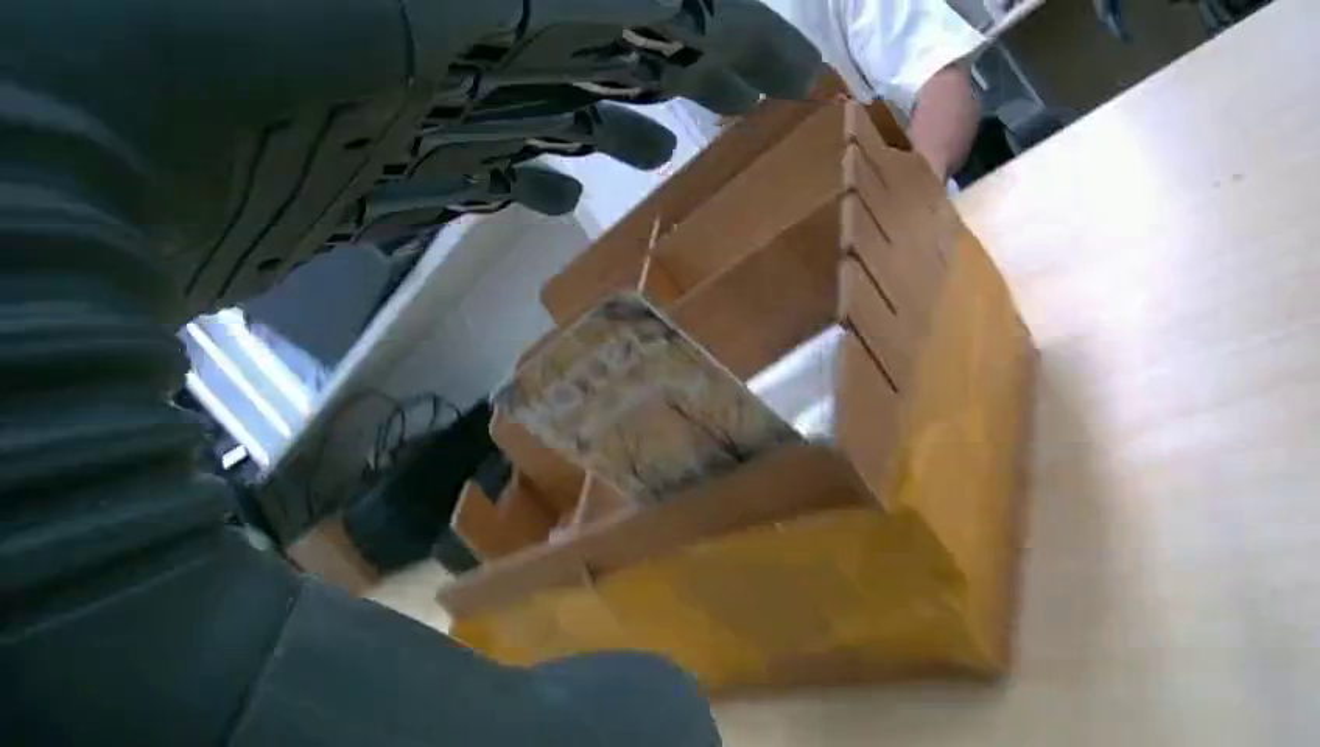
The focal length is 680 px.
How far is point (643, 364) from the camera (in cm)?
13.2
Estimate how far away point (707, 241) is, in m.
0.25
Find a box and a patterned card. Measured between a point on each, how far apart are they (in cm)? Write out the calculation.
Box: at (934, 469), depth ≈ 13.9 cm
Patterned card: at (638, 397), depth ≈ 14.0 cm
Gap across the image ≈ 6.3 cm
Depth gap = 14.0 - 13.9 = 0.1 cm
Total distance = sqrt(gap across the image^2 + depth gap^2) = sqrt(6.3^2 + 0.1^2) = 6.3 cm
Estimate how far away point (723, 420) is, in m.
0.14
